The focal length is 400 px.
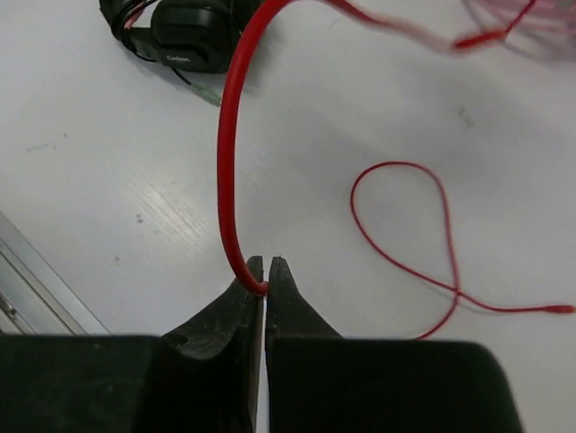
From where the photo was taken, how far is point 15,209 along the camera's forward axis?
36.1 centimetres

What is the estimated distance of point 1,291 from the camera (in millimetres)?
341

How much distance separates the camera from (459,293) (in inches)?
14.00

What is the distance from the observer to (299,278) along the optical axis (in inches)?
13.91

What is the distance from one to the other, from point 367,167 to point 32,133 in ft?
1.084

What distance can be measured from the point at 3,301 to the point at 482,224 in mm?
436

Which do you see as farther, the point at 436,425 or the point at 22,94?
the point at 22,94

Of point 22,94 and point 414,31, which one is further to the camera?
point 414,31

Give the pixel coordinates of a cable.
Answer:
(222, 158)

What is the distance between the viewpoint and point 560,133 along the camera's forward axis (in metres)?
0.412

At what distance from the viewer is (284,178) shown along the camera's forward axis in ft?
1.253

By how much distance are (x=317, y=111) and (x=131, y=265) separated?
232mm

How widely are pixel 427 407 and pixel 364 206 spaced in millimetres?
353

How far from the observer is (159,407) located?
0.034 m

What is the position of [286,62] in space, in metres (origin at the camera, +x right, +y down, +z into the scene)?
(-0.002, -0.163, 0.423)

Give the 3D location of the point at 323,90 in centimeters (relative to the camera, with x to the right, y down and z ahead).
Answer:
(3.6, -13.1, 41.5)

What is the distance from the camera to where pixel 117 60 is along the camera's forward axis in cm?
41.4

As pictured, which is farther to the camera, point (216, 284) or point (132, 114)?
point (132, 114)
